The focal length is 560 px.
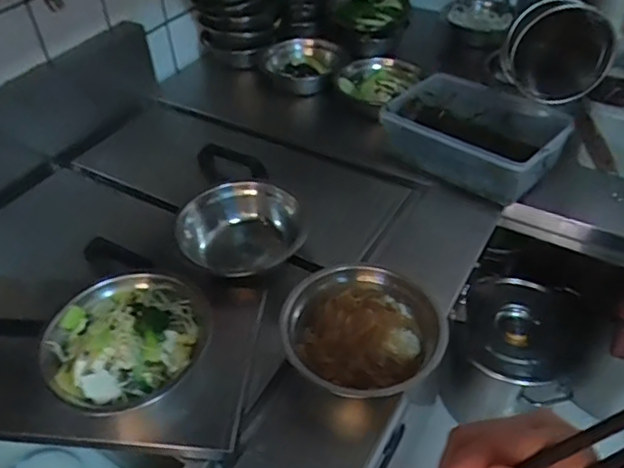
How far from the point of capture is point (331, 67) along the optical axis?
1.176 meters

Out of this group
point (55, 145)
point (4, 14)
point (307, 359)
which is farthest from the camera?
point (55, 145)

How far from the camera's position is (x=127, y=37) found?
106.4cm

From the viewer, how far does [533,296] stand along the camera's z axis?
1.399m

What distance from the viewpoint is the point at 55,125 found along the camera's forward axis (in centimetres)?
104.7

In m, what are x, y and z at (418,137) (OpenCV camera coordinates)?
(0.174, -0.157, 0.911)

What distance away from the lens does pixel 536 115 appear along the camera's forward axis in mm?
982

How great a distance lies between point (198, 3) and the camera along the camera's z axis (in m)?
1.140

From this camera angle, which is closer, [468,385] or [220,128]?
[220,128]

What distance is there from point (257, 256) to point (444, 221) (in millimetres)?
369

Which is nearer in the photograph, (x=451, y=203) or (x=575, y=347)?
(x=451, y=203)

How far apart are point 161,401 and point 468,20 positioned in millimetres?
1043

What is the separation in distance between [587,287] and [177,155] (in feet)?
3.222

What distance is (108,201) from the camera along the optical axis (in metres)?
0.893

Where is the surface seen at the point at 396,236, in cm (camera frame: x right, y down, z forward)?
(16.9, 0.5, 111.5)

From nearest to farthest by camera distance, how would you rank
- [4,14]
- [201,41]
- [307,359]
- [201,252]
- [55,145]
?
[307,359] → [201,252] → [4,14] → [55,145] → [201,41]

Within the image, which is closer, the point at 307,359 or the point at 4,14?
the point at 307,359

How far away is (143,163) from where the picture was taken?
0.984 m

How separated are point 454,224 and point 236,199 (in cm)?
41.6

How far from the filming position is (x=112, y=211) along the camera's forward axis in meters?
0.889

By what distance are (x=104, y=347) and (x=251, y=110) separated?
706mm

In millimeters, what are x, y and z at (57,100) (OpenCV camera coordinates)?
(-472, -248, 1034)

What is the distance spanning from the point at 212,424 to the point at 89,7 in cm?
81.2
